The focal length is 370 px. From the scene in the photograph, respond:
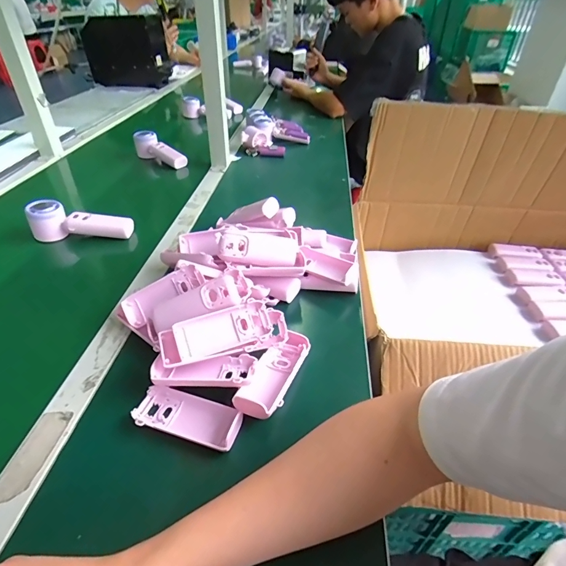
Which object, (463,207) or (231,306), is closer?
(231,306)

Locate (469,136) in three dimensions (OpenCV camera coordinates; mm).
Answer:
(348, -274, 692)

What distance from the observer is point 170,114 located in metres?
1.66

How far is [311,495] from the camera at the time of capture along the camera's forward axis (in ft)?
0.92

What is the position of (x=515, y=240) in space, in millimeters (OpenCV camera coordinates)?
(549, -101, 873)

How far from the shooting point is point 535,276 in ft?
2.50

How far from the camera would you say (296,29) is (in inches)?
93.81

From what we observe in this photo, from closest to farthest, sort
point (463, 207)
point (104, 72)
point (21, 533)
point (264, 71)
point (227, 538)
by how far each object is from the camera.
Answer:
point (227, 538) < point (21, 533) < point (463, 207) < point (104, 72) < point (264, 71)

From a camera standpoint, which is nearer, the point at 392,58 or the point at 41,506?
the point at 41,506

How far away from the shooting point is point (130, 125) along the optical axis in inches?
54.83

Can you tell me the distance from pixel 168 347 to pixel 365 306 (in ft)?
0.89

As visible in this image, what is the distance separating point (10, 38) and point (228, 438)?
947mm

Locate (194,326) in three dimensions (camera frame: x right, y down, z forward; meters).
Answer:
(-0.099, 0.048, 0.413)

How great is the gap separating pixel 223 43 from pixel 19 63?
200.5 cm

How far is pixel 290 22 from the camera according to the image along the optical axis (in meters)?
2.38

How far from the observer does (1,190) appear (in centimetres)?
79.3

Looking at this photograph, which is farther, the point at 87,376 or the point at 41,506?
the point at 87,376

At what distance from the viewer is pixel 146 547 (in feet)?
0.81

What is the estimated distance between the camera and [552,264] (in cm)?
79.4

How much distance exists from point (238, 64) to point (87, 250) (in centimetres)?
181.7

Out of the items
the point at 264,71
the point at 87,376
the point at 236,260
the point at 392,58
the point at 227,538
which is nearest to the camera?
the point at 227,538

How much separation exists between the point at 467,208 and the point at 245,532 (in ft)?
2.56

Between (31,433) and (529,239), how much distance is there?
994 millimetres
